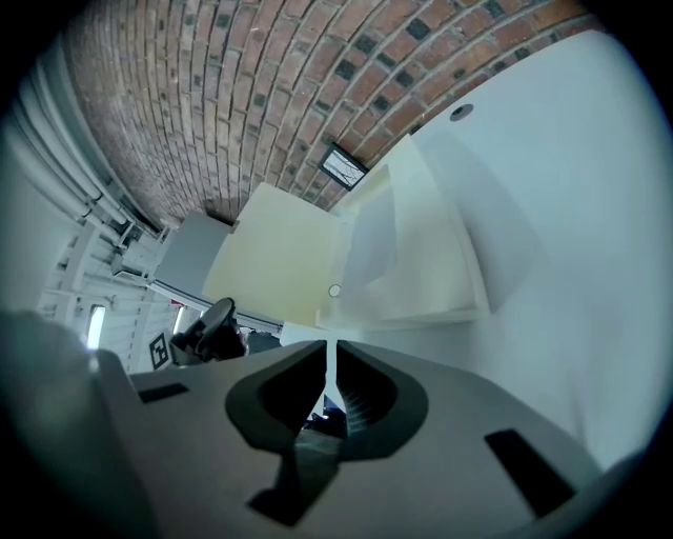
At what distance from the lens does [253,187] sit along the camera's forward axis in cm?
66.4

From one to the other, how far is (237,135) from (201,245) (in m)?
0.69

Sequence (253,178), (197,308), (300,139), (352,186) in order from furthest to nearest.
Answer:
(197,308)
(253,178)
(352,186)
(300,139)

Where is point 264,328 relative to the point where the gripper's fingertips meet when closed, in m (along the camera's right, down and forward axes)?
(-0.418, 0.339, 0.783)

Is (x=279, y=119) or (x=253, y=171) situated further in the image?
(x=253, y=171)

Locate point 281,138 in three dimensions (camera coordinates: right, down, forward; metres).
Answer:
(-0.172, -0.412, 0.426)

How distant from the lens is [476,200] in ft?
0.50

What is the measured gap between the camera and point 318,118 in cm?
35.3

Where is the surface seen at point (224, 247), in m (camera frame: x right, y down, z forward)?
(-0.220, -0.034, 0.283)

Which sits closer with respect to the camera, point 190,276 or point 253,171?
point 253,171

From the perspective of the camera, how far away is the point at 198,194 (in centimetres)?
76.0

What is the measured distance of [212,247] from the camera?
0.84 meters

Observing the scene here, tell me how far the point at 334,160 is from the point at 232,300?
48.2 centimetres

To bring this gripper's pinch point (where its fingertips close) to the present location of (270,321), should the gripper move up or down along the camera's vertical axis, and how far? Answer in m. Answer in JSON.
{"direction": "down", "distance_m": 0.298}

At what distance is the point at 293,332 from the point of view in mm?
526

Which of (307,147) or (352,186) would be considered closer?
(307,147)

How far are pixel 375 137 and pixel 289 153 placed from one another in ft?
0.96

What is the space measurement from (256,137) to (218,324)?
57.6 centimetres

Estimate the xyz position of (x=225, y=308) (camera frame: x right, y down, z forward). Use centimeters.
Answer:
(-18.9, 7.7, 24.1)

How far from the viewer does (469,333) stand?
0.12m

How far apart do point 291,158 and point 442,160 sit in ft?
1.57

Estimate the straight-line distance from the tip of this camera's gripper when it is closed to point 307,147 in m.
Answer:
0.56

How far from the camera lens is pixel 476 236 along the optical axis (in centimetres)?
14.5

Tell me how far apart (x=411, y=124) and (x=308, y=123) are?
0.29m

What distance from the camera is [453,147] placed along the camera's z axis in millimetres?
202

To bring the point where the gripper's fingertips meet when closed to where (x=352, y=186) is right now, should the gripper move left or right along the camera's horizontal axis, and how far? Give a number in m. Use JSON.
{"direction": "right", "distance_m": 0.072}

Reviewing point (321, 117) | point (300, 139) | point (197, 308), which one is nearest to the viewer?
point (321, 117)
